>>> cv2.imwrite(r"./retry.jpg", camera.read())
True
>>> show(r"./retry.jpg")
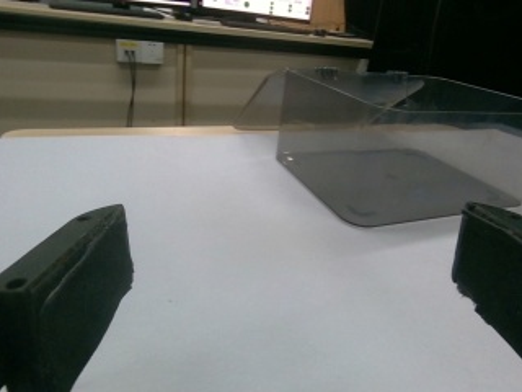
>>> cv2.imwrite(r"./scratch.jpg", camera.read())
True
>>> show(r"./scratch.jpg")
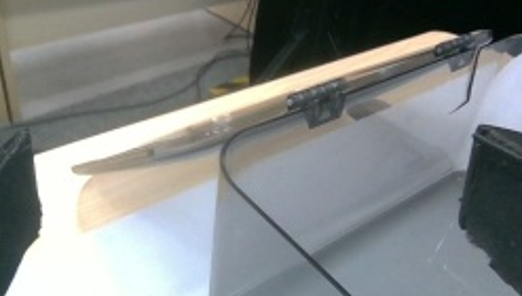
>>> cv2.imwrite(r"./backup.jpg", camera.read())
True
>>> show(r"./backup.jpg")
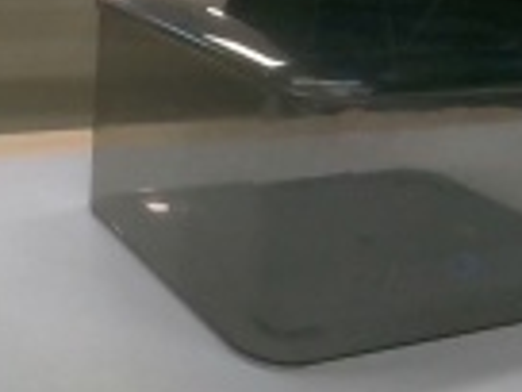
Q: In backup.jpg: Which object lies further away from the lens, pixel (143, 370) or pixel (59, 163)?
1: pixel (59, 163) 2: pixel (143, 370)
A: 1: pixel (59, 163)
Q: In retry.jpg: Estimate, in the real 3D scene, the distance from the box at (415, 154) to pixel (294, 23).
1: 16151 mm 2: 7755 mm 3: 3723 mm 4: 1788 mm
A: 4: 1788 mm
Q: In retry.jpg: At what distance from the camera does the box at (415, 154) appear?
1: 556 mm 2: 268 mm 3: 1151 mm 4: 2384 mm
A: 2: 268 mm
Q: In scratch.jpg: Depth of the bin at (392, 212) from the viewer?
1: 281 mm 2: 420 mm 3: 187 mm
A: 1: 281 mm
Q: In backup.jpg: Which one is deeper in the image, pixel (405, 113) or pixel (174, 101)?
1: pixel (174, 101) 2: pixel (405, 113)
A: 1: pixel (174, 101)
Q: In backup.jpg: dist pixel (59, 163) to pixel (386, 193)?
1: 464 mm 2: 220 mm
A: 2: 220 mm
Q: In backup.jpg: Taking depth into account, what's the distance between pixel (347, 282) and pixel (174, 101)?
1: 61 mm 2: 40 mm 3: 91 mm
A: 3: 91 mm
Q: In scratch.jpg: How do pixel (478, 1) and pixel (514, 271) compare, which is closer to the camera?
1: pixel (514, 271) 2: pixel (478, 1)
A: 1: pixel (514, 271)
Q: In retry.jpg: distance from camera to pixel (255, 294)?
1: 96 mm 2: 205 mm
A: 2: 205 mm
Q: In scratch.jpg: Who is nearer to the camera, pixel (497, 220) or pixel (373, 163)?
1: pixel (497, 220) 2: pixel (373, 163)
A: 1: pixel (497, 220)
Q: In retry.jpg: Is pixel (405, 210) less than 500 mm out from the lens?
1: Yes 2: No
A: 1: Yes
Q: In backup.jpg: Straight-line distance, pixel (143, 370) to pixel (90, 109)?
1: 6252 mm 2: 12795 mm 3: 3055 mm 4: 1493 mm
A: 4: 1493 mm
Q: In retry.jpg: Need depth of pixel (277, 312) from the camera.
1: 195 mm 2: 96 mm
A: 1: 195 mm
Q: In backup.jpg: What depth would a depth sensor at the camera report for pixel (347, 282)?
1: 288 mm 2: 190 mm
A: 1: 288 mm
